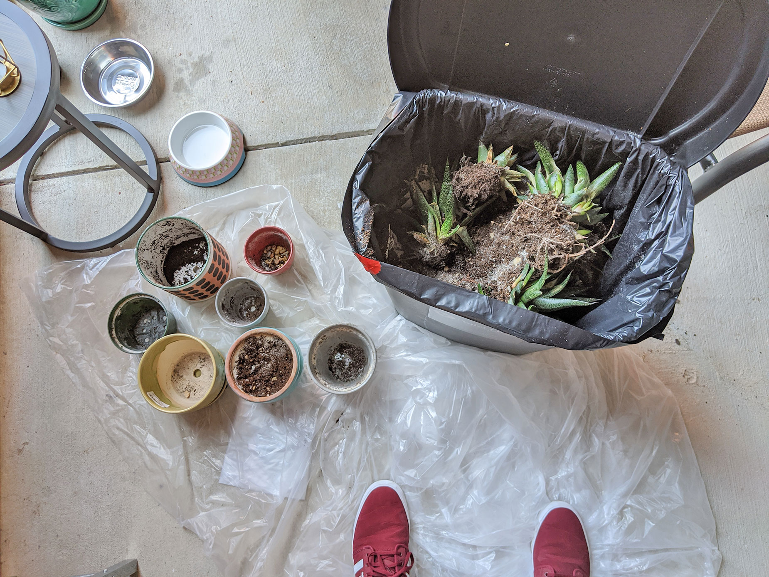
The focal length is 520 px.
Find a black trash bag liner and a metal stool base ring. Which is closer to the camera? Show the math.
Black trash bag liner: at (570, 139), depth ≈ 68.0 cm
Metal stool base ring: at (122, 231), depth ≈ 87.5 cm
Depths: 68.0 < 87.5
Closer to the camera: black trash bag liner
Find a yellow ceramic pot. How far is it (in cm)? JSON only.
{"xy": [181, 374], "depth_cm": 79.9}
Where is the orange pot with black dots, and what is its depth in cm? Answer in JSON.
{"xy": [182, 258], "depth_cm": 81.6}
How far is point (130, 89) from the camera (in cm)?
95.8
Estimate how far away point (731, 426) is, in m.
0.791
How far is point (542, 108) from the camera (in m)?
0.674
